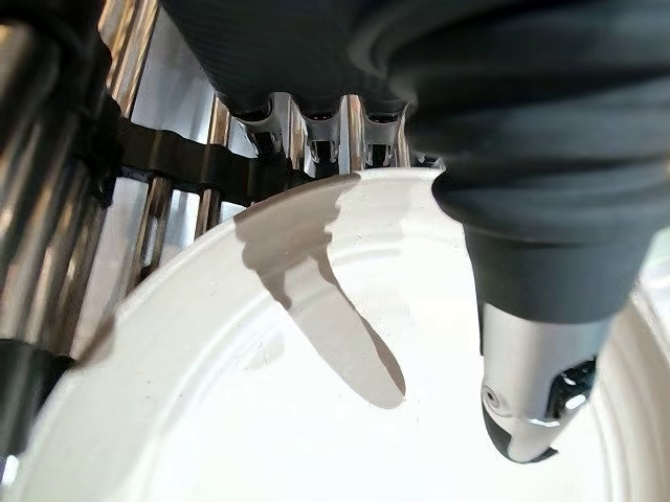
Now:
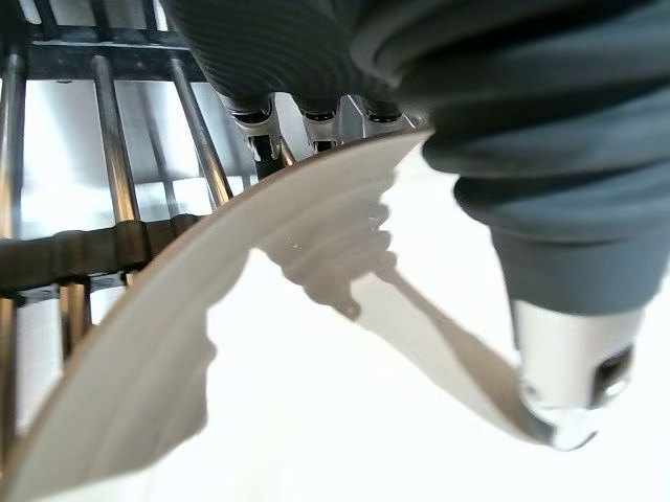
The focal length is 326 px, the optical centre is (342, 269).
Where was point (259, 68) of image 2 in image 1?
on the gripper
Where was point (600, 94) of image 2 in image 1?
on the gripper
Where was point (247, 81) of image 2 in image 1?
on the gripper
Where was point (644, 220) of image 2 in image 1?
on the gripper
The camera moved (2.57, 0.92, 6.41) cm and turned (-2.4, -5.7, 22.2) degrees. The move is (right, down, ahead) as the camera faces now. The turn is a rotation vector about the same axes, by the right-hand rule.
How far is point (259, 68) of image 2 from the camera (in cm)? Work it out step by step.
Match in image 1: it moves with the camera, so can't triangulate
Depth by eye: about 8.9 cm
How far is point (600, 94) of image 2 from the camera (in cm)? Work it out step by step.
Match in image 1: it moves with the camera, so can't triangulate
Depth by eye: about 4.4 cm
